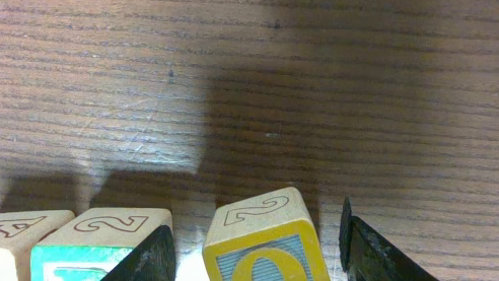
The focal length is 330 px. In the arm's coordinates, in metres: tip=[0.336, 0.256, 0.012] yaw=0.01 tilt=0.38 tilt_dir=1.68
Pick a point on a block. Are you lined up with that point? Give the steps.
Block: pixel (262, 254)
Going straight down, the gripper lands at: (250, 252)
Gap right in the image ≈ 0.003 m
Gap up in the image ≈ 0.004 m
Image right, in the arm's axes = (cos(yaw), sin(yaw)) = (cos(0.01), sin(0.01)) = (1.000, 0.010)
Image up, in the arm's axes = (-sin(yaw), cos(yaw)) = (-0.010, 1.000)
Move = gap right * image right + gap up * image up = 0.003 * (1.000, 0.010) + 0.004 * (-0.010, 1.000) = (0.003, 0.004) m
Target = tip + move = (0.336, 0.256) + (0.003, 0.004) = (0.339, 0.260) m
Distance to move = sqrt(0.003^2 + 0.004^2) = 0.005 m
Lined up (within 0.02 m)? 0.005 < 0.02, so yes
